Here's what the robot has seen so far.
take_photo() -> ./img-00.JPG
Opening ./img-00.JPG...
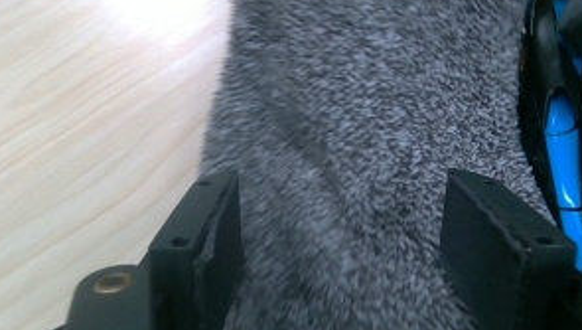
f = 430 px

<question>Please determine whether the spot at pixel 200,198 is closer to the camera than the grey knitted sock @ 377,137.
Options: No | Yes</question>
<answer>Yes</answer>
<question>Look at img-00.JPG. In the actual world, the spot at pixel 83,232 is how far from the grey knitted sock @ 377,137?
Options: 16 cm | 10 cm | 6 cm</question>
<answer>10 cm</answer>
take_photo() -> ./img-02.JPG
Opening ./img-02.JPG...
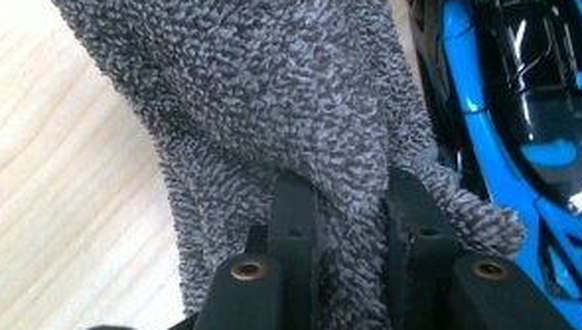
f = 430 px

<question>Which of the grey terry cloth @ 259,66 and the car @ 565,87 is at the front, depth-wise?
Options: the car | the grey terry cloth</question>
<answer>the grey terry cloth</answer>
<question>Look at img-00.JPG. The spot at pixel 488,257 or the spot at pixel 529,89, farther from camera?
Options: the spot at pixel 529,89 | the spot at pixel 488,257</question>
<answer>the spot at pixel 529,89</answer>
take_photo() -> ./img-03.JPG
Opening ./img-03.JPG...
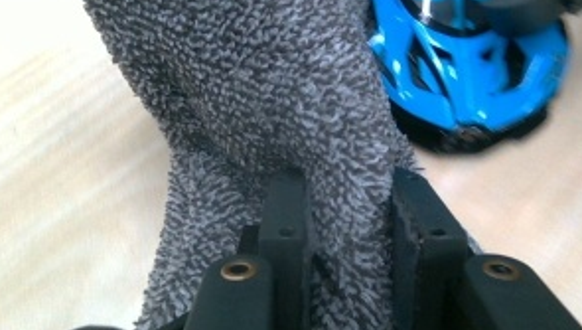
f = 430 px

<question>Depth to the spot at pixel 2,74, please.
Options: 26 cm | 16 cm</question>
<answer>16 cm</answer>
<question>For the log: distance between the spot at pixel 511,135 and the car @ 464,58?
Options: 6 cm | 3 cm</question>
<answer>3 cm</answer>
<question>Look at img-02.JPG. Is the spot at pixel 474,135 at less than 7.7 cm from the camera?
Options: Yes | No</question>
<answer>No</answer>
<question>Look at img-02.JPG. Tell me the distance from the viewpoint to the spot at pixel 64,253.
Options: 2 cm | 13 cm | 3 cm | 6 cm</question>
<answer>13 cm</answer>
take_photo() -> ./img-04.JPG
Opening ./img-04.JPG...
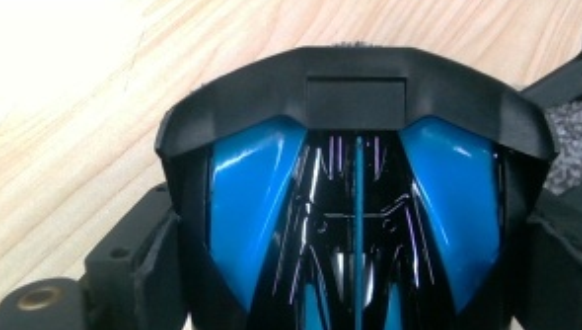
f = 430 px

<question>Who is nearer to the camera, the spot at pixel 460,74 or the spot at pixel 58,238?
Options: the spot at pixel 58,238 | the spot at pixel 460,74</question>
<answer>the spot at pixel 460,74</answer>
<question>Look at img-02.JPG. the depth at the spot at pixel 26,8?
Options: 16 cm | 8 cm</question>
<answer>16 cm</answer>
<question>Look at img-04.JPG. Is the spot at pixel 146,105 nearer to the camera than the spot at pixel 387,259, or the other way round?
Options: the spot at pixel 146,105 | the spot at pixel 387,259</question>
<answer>the spot at pixel 387,259</answer>
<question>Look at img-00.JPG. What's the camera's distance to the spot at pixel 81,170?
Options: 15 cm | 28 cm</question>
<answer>15 cm</answer>
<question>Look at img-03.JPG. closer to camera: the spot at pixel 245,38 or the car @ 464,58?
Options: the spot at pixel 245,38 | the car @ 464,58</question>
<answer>the spot at pixel 245,38</answer>
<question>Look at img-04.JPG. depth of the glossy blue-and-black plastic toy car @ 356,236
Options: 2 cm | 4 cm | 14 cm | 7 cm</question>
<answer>7 cm</answer>
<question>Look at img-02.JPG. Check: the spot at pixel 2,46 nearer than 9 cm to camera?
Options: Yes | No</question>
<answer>No</answer>
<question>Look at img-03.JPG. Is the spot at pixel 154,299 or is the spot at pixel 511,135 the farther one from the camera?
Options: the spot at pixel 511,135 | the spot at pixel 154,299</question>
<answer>the spot at pixel 511,135</answer>
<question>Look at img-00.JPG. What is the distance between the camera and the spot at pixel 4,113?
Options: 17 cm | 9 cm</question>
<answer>17 cm</answer>
